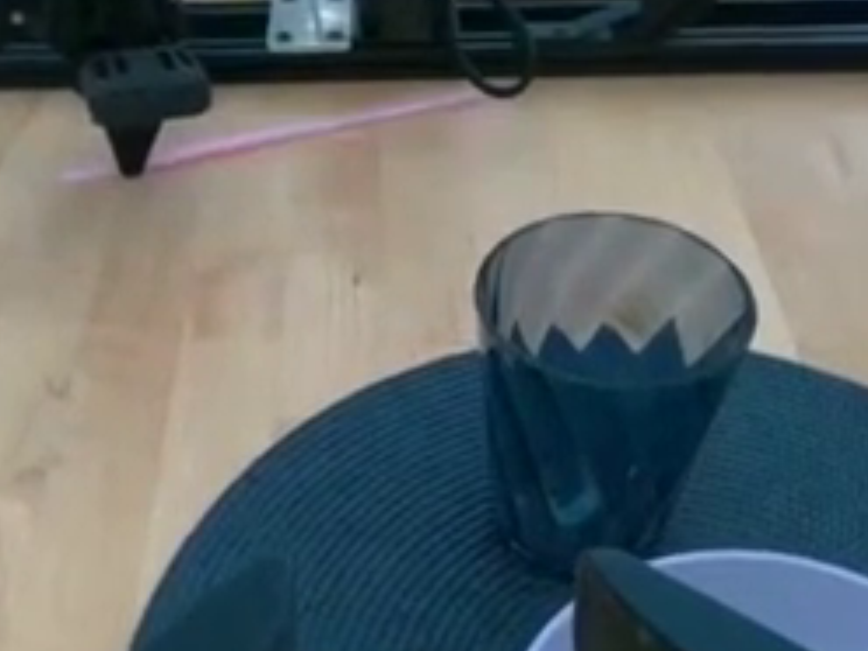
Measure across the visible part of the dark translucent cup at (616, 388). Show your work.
Real size ≈ 7.4 cm
Edges: (488, 399), (729, 380)
Size in the image = √((729 - 488)² + (399 - 380)²) = 242 px
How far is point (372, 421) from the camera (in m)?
0.482
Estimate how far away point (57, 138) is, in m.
0.657
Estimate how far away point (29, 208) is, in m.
0.610
